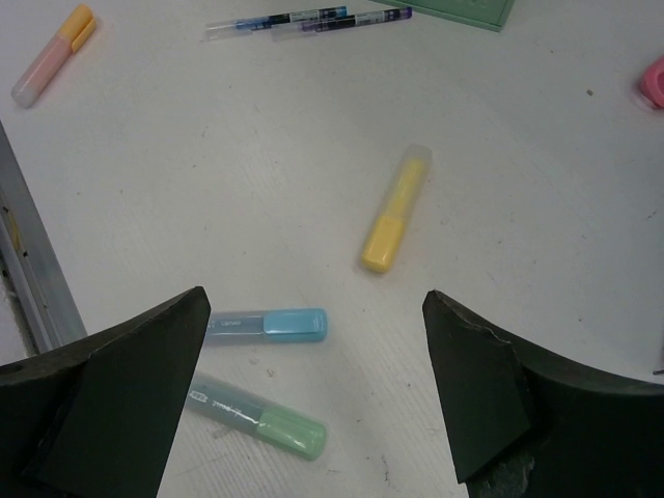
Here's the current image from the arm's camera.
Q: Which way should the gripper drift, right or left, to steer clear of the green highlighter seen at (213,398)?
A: right
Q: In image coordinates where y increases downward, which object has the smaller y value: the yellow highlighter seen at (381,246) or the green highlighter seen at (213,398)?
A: the yellow highlighter
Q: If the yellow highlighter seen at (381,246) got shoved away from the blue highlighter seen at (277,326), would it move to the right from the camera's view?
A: yes
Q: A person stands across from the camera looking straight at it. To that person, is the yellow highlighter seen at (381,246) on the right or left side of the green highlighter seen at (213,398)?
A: left
